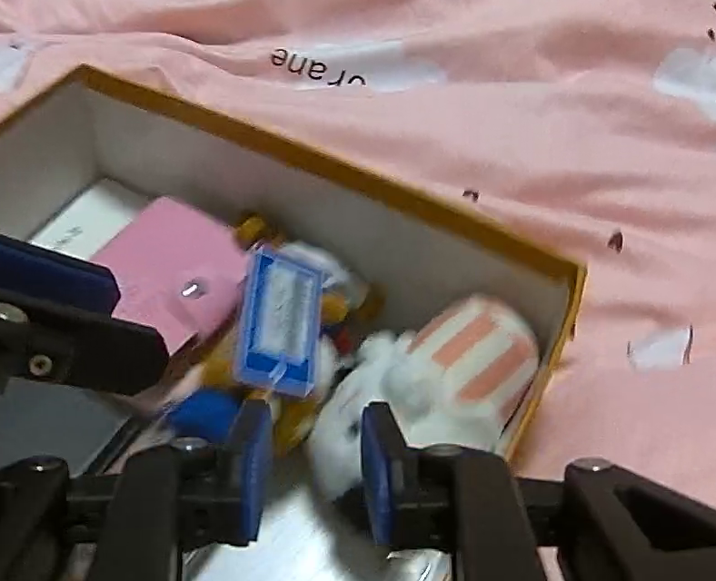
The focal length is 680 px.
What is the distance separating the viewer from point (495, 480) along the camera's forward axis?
0.09m

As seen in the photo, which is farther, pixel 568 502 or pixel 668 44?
pixel 668 44

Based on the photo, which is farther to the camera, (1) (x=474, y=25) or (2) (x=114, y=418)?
(1) (x=474, y=25)

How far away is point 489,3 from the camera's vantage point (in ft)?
1.82

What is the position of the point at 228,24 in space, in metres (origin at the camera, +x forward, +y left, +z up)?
(0.567, 0.115, 0.237)

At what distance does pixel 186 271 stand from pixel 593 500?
28.0 centimetres

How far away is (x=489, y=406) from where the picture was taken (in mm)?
286

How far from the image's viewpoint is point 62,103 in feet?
1.17

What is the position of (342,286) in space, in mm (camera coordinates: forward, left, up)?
(338, 8, 2)

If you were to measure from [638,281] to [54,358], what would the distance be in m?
0.36

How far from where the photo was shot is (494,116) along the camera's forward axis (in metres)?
0.48

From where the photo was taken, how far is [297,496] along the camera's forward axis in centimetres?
32.4

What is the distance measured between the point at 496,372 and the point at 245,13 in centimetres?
42.9

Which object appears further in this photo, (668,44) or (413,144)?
(668,44)

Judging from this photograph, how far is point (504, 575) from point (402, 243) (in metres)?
0.27

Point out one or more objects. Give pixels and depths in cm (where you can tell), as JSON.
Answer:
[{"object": "blue tagged packet", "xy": [281, 320], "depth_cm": 29.1}, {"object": "box", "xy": [564, 300]}, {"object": "pink case", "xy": [175, 271], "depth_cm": 33.3}, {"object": "white plush toy", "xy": [422, 380], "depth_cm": 28.3}]

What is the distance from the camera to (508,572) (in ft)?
0.22

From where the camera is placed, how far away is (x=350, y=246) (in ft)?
1.14
